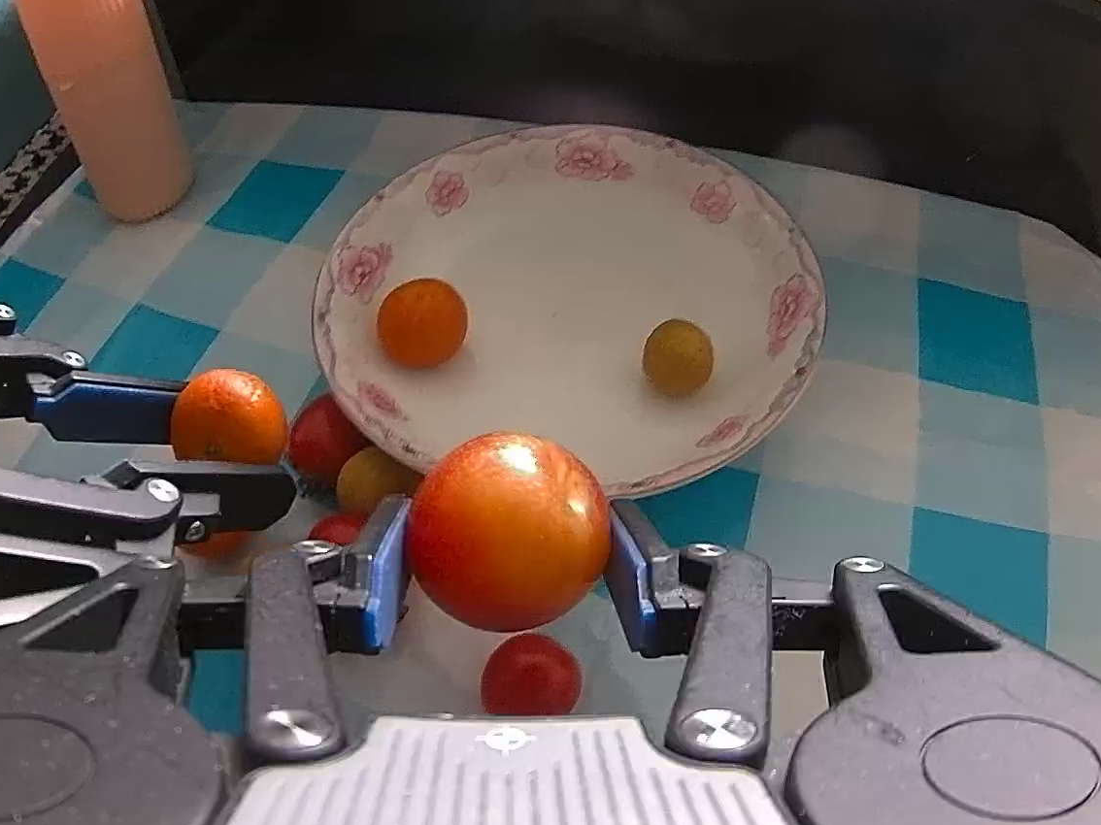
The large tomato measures 4 cm across.
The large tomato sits 12 cm from the camera.
